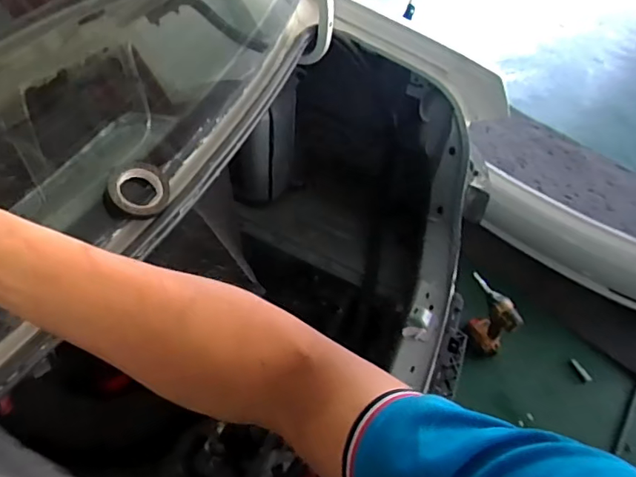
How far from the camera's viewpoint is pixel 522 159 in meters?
2.476

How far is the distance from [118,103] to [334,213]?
579 mm

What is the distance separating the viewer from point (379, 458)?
284 mm

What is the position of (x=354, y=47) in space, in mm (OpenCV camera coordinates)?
(77, -402, 1079)

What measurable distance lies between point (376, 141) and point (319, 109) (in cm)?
16.2

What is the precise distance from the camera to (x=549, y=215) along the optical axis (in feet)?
4.945

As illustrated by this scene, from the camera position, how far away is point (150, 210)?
1.958 feet

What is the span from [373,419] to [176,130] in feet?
1.695

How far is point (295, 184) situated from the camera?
1384mm

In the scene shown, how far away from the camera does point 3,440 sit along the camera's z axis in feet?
3.424

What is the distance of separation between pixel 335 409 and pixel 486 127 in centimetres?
266.4

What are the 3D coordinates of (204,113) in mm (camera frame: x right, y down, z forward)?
(-159, -175, 720)

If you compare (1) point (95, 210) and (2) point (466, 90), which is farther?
(2) point (466, 90)

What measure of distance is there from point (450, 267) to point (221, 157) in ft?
2.043

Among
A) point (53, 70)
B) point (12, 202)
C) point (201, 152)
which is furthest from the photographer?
point (53, 70)

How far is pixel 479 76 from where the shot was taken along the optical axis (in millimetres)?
976

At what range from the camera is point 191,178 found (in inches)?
25.60

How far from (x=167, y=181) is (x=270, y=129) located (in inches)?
25.79

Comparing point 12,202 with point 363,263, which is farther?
point 363,263

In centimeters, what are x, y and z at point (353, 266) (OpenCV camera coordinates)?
(9.2, 7.1, 131.6)

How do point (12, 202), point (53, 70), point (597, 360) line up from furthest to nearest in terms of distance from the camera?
point (597, 360) → point (53, 70) → point (12, 202)

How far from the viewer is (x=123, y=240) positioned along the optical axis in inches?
23.22
